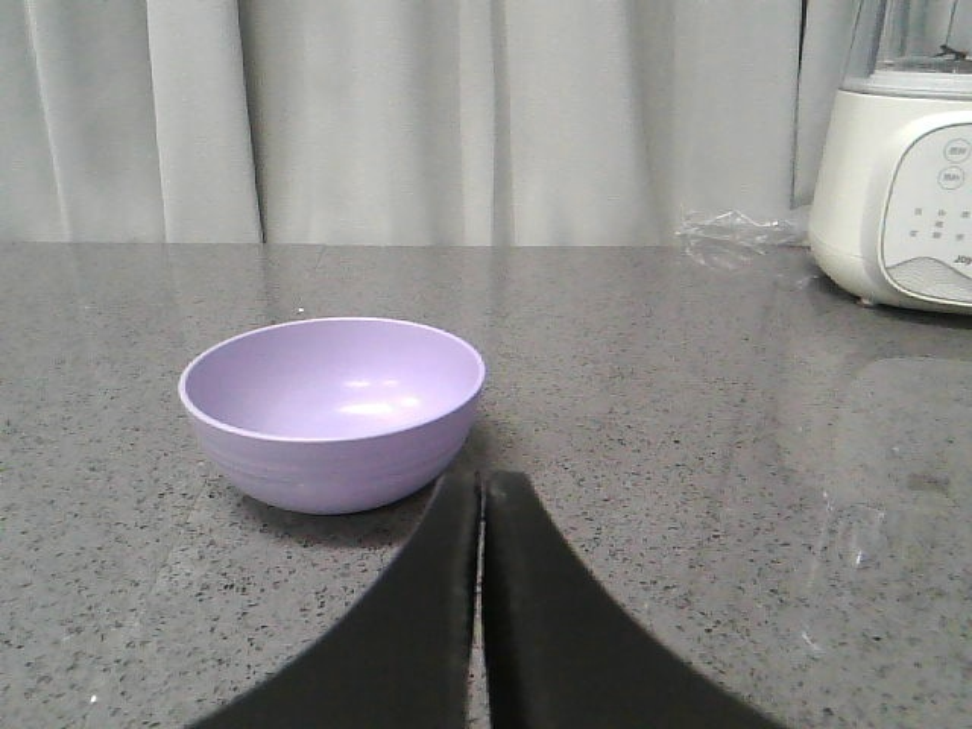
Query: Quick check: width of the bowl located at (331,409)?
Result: 11.4 cm
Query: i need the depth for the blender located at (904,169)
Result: 55.0 cm
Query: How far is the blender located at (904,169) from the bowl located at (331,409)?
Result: 44.4 cm
